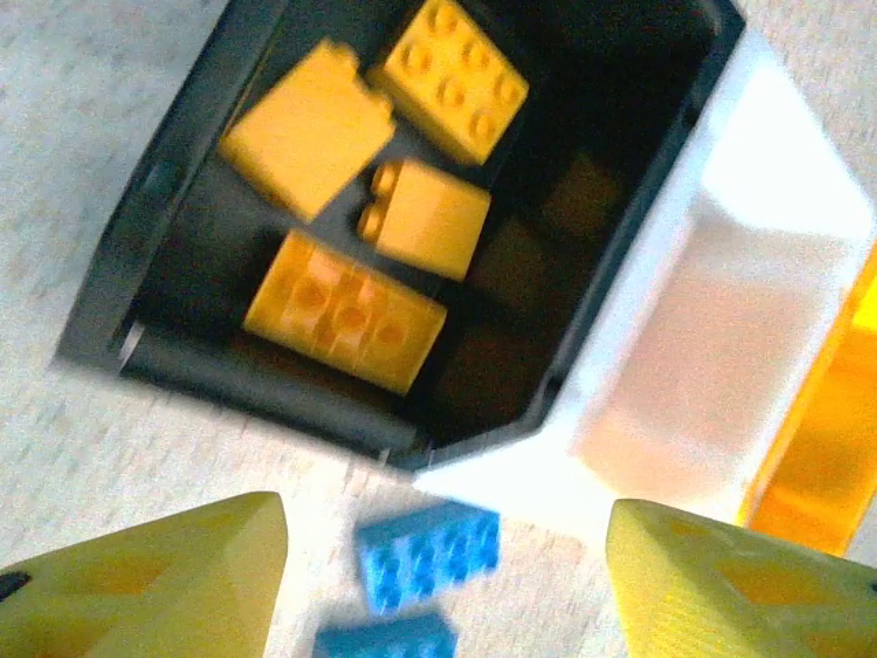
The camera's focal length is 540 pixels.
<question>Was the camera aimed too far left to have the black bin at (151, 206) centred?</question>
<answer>no</answer>
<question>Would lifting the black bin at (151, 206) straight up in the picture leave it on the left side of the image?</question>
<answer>yes</answer>
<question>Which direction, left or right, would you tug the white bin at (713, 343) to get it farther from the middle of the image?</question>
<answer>right</answer>
